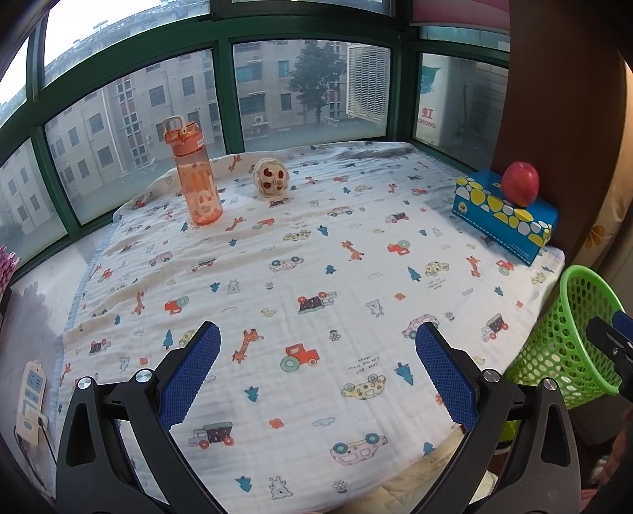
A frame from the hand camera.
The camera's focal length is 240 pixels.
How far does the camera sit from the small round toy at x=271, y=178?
0.507 metres
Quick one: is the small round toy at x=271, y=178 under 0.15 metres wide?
Yes
